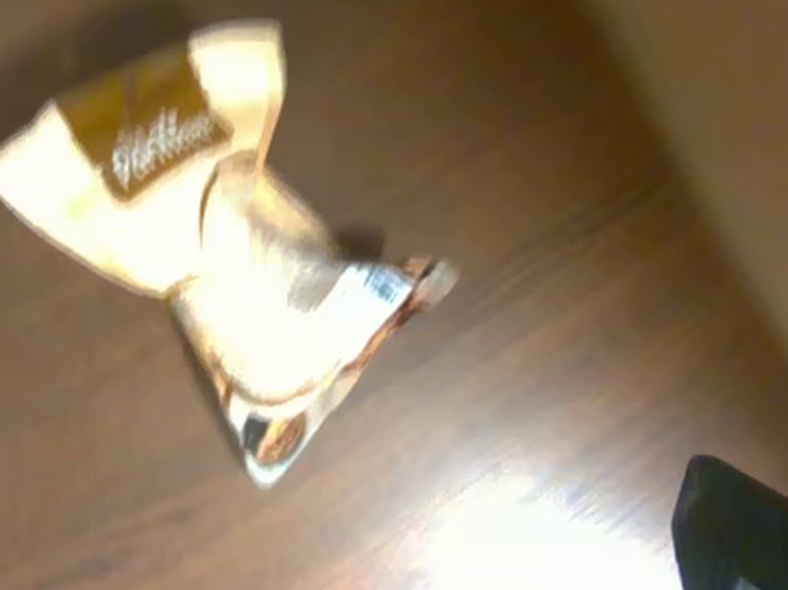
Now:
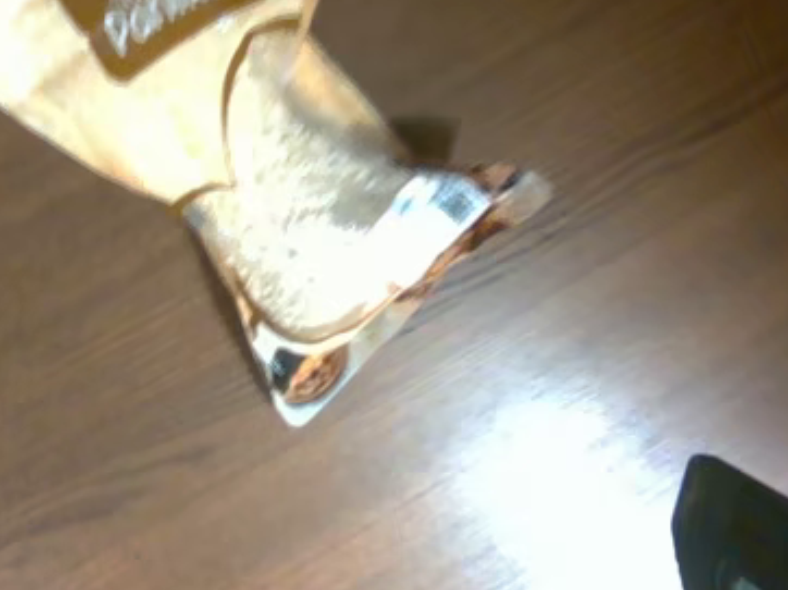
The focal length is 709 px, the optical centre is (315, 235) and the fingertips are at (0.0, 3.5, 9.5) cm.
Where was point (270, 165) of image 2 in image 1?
[239, 264]
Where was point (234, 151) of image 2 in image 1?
[208, 253]
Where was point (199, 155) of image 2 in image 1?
[181, 257]
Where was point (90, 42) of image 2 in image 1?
[101, 174]
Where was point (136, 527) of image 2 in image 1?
[129, 585]
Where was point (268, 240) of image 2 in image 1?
[238, 322]
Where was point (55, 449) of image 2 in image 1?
[61, 512]
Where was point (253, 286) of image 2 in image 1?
[227, 361]
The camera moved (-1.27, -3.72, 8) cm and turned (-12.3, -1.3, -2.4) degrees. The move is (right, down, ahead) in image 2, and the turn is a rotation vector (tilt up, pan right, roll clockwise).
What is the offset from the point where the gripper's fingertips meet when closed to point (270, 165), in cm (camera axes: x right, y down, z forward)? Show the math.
Match in image 1: (239, 264)
Lens distortion: small
With the camera's turn undone = (239, 264) rotated by (12.3, 1.3, 2.4) degrees = (256, 108)
Shift in y = 108 - 165 = -57 px
Pixels from centre = 108 - 235 = -127 px
Depth = (focal length × move down - pixels from centre × move ahead) / shift = (709 × (-3.72) - (-127) × 8) / (-57) = (-2637.48 - (-1016)) / (-57) = -1621.48 / (-57) = 28.4 cm
Right of the camera = (x - centre x) × depth / focal length = (270 - 315) × 28.4 / 709 = -1.8 cm
Down from the camera = (y - centre y) × depth / focal length = (165 - 235) × 28.4 / 709 = -2.8 cm
Offset = (right, down, depth) - fingertips = (-1.8, -2.8, 28.4) - (0.0, 3.5, 9.5) = (-1.8, -6.3, 18.9) cm
Between the fingers? no
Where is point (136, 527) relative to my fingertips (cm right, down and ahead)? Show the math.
Match in image 1: (129, 585)
Lens distortion: small
With the camera's turn undone = (129, 585) rotated by (12.3, 1.3, 2.4) degrees = (149, 403)
Shift in y = 403 - 527 = -124 px
Pixels from centre = 403 - 235 = 168 px
Depth = (focal length × move down - pixels from centre × move ahead) / shift = (709 × (-3.72) - 168 × 8) / (-124) = (-2637.48 - 1344) / (-124) = -3981.48 / (-124) = 32.1 cm
Right of the camera = (x - centre x) × depth / focal length = (136 - 315) × 32.1 / 709 = -8.1 cm
Down from the camera = (y - centre y) × depth / focal length = (527 - 235) × 32.1 / 709 = 13.2 cm
Offset = (right, down, depth) - fingertips = (-8.1, 13.2, 32.1) - (0.0, 3.5, 9.5) = (-8.1, 9.7, 22.6) cm
Between the fingers? no
